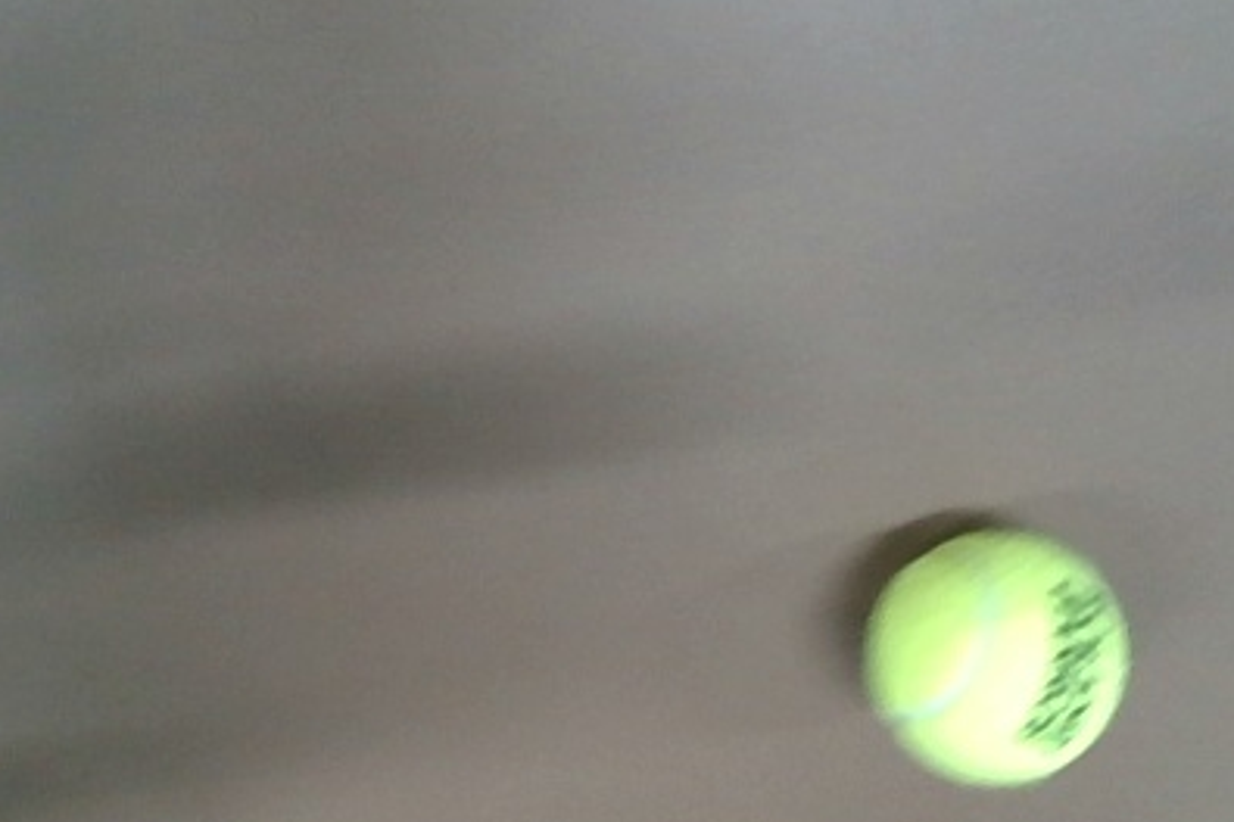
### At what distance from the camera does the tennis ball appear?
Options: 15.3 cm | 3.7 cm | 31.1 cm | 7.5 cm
31.1 cm

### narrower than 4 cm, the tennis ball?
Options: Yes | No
No

